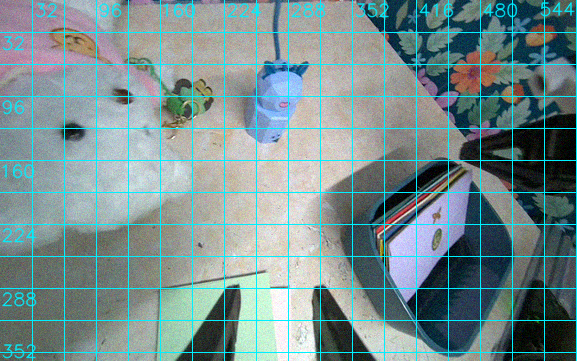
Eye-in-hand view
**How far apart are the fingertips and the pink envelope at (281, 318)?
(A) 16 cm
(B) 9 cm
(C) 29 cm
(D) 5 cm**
(A) 16 cm

